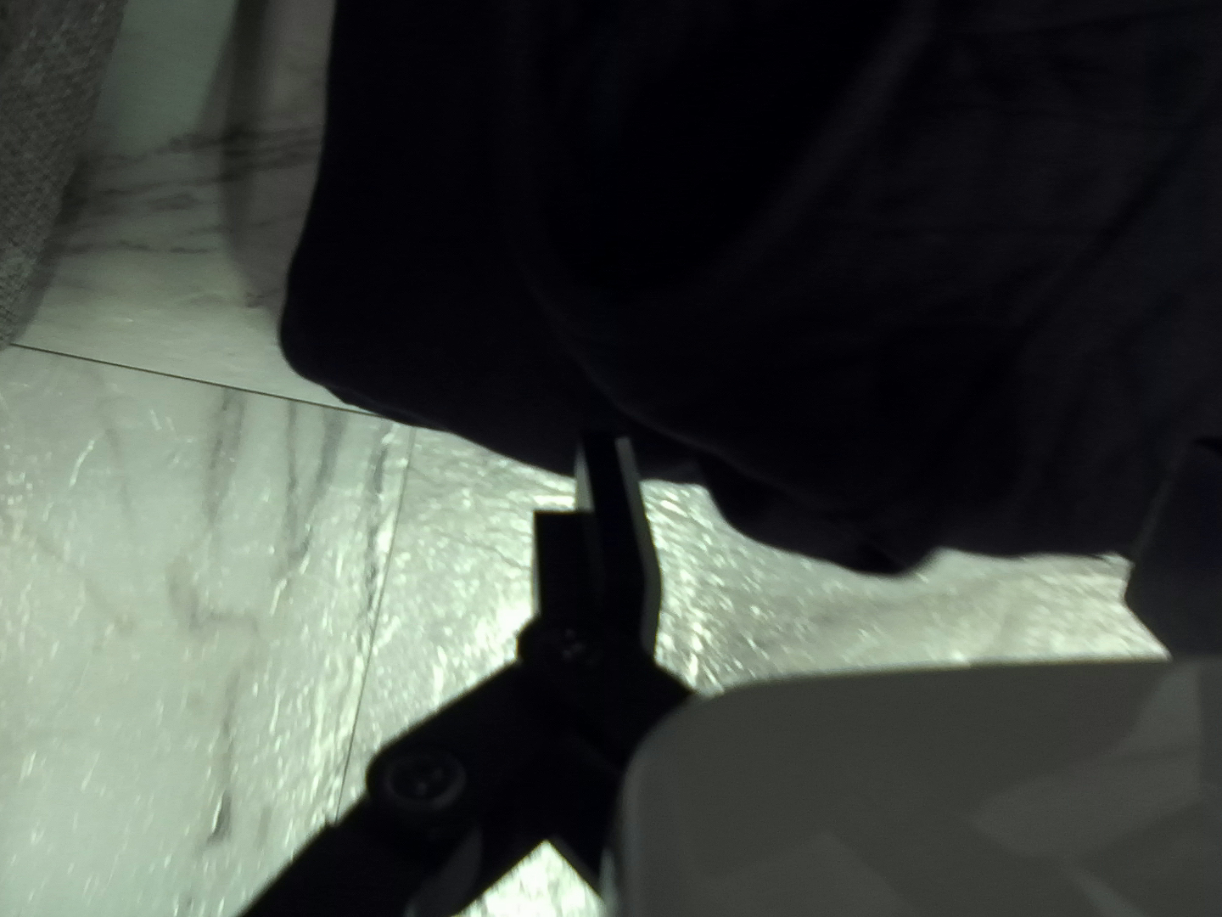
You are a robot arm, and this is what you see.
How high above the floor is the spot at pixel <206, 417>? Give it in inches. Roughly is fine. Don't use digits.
zero inches

